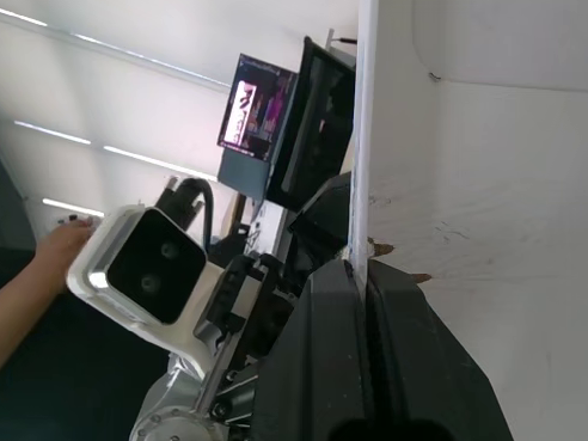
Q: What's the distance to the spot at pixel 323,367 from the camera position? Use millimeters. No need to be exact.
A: 63 mm
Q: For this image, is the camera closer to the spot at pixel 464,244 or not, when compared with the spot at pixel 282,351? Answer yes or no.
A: No
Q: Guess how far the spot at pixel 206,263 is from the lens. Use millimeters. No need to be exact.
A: 221 mm
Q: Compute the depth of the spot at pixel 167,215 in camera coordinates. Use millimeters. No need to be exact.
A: 215 mm
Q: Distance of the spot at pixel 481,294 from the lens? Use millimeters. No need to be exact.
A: 116 mm
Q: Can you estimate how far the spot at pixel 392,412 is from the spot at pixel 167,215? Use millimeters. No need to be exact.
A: 172 mm
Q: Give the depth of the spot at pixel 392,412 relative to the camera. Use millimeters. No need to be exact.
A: 61 mm
